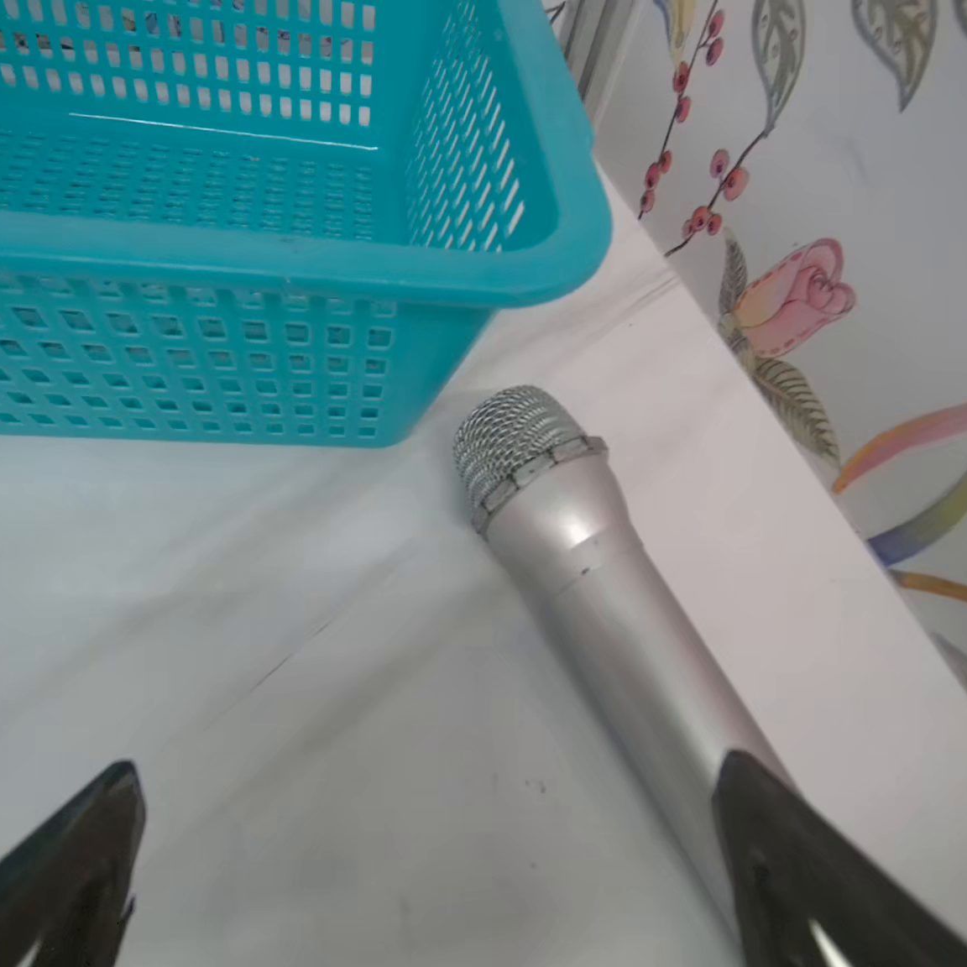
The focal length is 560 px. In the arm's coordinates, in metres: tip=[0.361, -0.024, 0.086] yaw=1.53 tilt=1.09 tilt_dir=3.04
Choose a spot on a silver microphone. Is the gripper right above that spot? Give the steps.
Silver microphone: pixel (592, 593)
Spot straight below the gripper: (389, 850)
Offset right in the image ≈ 0.057 m
Offset up in the image ≈ 0.060 m
Image right, in the arm's axes = (cos(yaw), sin(yaw)) = (cos(1.53), sin(1.53)) = (0.041, 0.999)
Image up, in the arm's axes = (-sin(yaw), cos(yaw)) = (-0.999, 0.041)
Move = offset right × image right + offset up × image up = 0.057 × (0.041, 0.999) + 0.060 × (-0.999, 0.041) = (-0.058, 0.059) m
Goal = tip + move = (0.361, -0.024) + (-0.058, 0.059) = (0.303, 0.035) m
Distance to move = √((-0.058)² + 0.059²) = 0.083 m
Lined up (within 0.02 m)? 0.083 ≥ 0.02, so no
